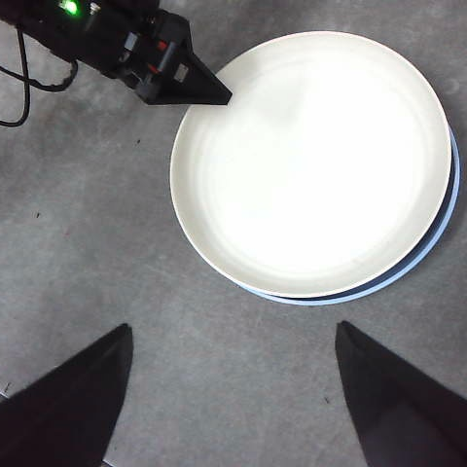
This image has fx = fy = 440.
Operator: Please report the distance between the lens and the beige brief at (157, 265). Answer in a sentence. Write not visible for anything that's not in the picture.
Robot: not visible
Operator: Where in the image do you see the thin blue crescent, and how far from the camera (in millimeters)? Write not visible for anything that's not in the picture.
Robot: (442, 226), 297 mm
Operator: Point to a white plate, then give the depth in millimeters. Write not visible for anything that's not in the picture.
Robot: (308, 161), 351 mm
